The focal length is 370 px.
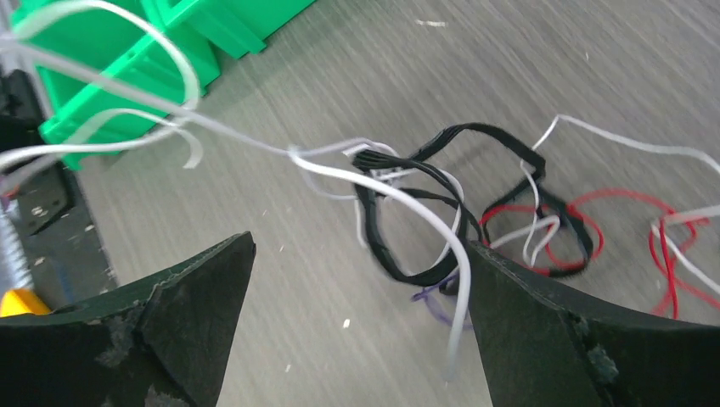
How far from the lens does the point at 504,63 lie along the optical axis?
264 millimetres

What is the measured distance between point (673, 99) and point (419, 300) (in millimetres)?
209

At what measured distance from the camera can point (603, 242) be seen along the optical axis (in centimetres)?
23.2

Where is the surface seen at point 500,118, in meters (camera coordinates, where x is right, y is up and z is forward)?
(0.098, 0.062, 0.260)

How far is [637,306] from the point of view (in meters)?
0.222

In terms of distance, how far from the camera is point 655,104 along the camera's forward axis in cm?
23.1

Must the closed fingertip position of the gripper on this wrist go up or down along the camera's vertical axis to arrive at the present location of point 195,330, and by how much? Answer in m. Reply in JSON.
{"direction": "down", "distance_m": 0.018}

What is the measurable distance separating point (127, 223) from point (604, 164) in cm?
41.3

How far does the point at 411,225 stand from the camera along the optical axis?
27.2cm

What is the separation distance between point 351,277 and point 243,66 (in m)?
0.218

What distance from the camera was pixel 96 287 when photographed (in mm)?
365

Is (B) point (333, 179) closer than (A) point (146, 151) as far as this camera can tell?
Yes

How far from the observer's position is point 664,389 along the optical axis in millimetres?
54

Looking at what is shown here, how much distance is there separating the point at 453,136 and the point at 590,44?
0.356 feet

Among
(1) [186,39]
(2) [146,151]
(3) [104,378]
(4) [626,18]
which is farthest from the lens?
(2) [146,151]

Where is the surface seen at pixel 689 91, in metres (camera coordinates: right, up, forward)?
(0.204, 0.070, 0.226)

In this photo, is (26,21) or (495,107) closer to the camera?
(495,107)

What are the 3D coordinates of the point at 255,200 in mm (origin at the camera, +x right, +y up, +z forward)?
(-93, 4, 318)

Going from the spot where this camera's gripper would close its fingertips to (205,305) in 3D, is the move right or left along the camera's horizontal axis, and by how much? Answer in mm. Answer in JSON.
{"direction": "left", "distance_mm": 42}

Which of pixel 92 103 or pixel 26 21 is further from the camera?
pixel 26 21

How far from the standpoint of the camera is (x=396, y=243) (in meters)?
0.274

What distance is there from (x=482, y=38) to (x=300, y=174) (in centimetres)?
17.6

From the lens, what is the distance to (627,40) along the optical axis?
0.788ft

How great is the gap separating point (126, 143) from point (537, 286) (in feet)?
1.283

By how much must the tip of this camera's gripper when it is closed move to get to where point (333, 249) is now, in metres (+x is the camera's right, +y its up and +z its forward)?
(-0.020, -0.019, 0.140)

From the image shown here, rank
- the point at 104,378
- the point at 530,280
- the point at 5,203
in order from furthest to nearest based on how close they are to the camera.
the point at 5,203
the point at 530,280
the point at 104,378

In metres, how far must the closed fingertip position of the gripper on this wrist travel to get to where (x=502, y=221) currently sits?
0.143
